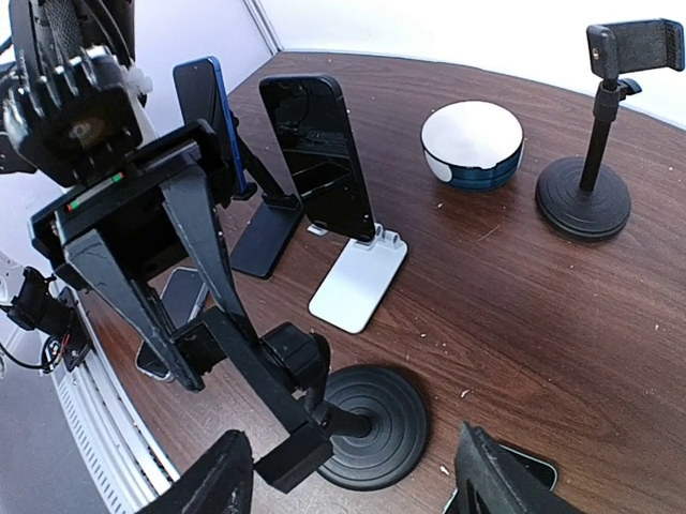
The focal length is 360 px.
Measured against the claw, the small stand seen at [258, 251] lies left.
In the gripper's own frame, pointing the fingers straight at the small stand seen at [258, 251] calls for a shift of 11 centimeters left and 8 centimeters down.
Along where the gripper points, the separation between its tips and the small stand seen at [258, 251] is 34 centimeters.
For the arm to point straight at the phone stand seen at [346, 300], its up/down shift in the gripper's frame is 10 centimeters down.
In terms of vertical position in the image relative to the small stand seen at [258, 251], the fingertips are further down.
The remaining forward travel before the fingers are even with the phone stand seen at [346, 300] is 25 centimeters.
